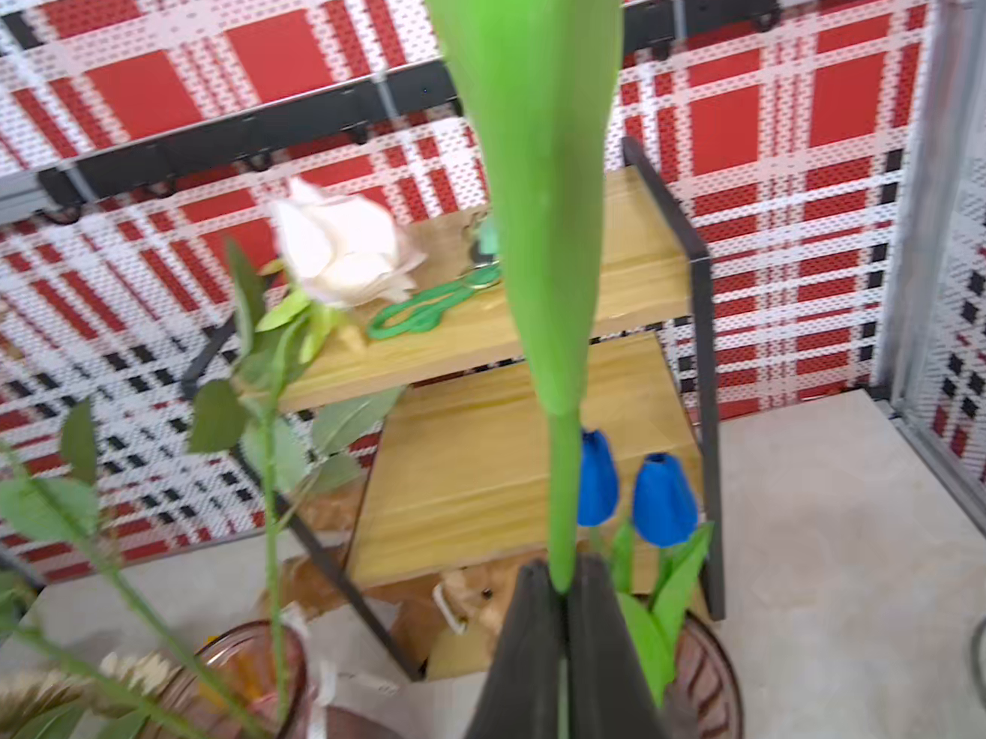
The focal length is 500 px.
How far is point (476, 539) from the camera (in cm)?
38.9
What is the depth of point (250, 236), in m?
0.490
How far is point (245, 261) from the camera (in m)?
0.274
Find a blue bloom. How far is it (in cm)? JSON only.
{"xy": [665, 507], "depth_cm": 24.3}
